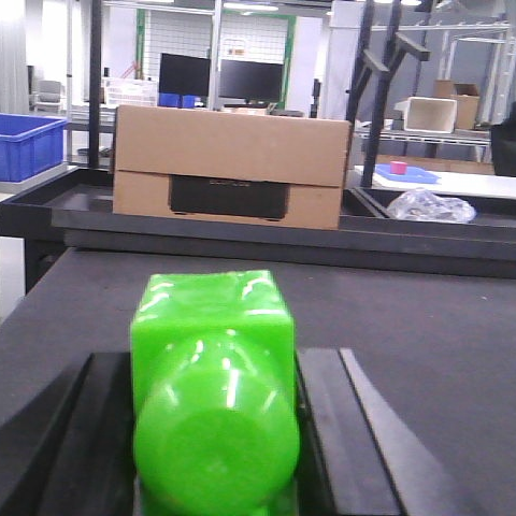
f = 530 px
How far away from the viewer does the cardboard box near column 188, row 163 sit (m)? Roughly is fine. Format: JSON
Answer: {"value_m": 1.0}
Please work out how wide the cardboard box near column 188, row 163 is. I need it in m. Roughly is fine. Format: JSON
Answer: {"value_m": 0.2}
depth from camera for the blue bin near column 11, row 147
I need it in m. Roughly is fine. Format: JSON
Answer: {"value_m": 1.6}
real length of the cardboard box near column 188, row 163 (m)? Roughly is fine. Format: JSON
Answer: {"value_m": 0.4}
